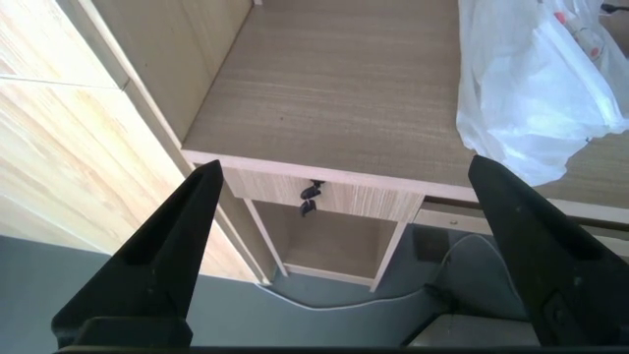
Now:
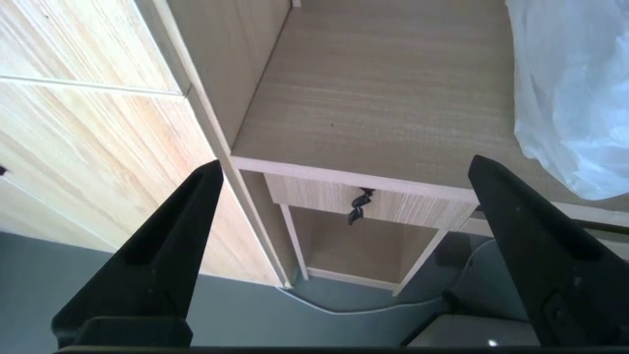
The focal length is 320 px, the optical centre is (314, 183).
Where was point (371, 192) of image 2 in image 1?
[320, 184]
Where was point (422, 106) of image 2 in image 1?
[371, 100]
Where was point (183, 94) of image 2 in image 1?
[119, 88]
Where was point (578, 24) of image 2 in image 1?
[506, 17]
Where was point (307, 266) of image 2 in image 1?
[283, 263]
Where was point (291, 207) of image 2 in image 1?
[254, 202]
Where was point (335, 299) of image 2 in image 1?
[314, 295]
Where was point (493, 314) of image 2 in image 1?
[470, 308]
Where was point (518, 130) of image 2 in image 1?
[459, 121]
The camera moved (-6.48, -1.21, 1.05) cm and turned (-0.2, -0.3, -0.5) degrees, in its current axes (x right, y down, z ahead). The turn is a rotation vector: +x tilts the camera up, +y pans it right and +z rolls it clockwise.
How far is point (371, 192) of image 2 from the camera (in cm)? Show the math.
In image 1: (320, 184)
Lens distortion: small
Corrected for the turn = (320, 184) rotated by (0.2, 0.3, 0.5) degrees = (322, 183)
Parallax in x = 322 − 371 = -49 px
Pixels from centre = 322 − 314 = 8 px
Depth = (focal length × move right − pixels from centre × move ahead) ÷ parallax = (320 × (-6.48) − 8 × 1.05) ÷ (-49) = (-2073.6 − 8.4) ÷ (-49) = -2082 ÷ (-49) = 42.5 cm
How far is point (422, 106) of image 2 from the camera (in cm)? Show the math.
In image 1: (371, 100)
Lens distortion: small
Corrected for the turn = (371, 100) rotated by (0.2, 0.3, 0.5) degrees = (374, 99)
Parallax in x = 374 − 422 = -48 px
Pixels from centre = 374 − 314 = 60 px
Depth = (focal length × move right − pixels from centre × move ahead) ÷ parallax = (320 × (-6.48) − 60 × 1.05) ÷ (-48) = (-2073.6 − 63) ÷ (-48) = -2136.6 ÷ (-48) = 44.5 cm
